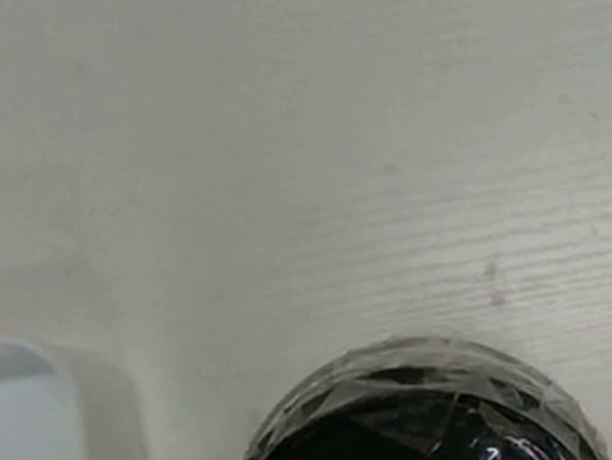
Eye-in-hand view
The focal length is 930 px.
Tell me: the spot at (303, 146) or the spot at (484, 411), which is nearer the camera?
the spot at (484, 411)
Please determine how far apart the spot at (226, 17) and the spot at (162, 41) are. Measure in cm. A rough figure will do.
approximately 2cm
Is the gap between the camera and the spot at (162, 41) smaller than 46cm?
yes
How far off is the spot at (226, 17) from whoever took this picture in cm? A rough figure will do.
approximately 28cm
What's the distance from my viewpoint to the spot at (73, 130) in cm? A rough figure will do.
approximately 28cm
